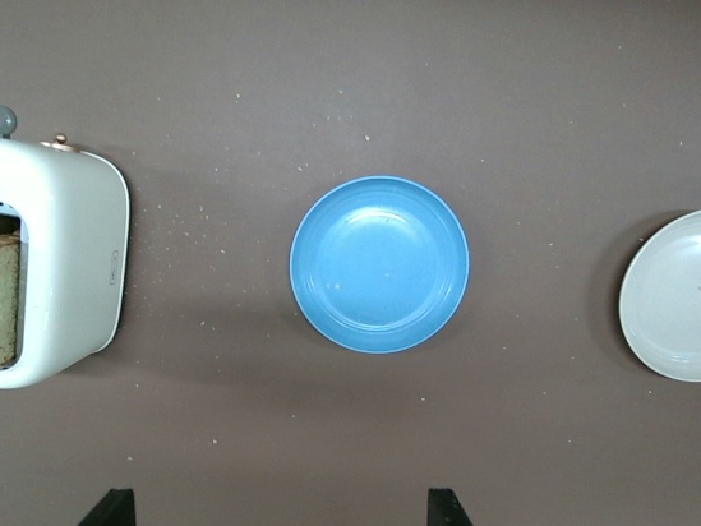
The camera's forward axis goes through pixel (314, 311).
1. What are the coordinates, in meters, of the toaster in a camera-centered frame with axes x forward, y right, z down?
[0.416, -0.222, -0.101]
